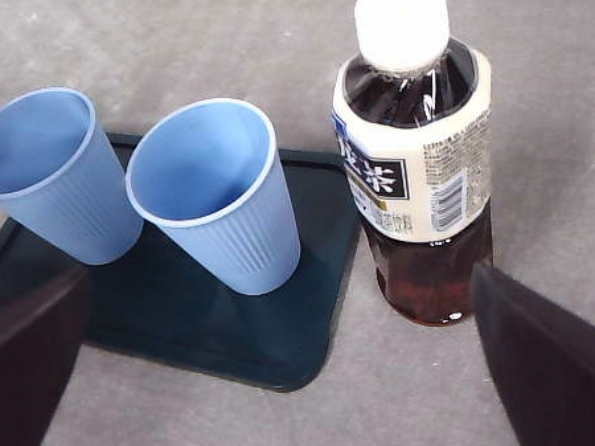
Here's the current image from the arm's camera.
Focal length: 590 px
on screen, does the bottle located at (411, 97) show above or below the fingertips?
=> above
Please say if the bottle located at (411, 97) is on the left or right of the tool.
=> right
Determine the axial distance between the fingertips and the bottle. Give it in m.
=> ~0.097 m
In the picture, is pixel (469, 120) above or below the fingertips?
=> above
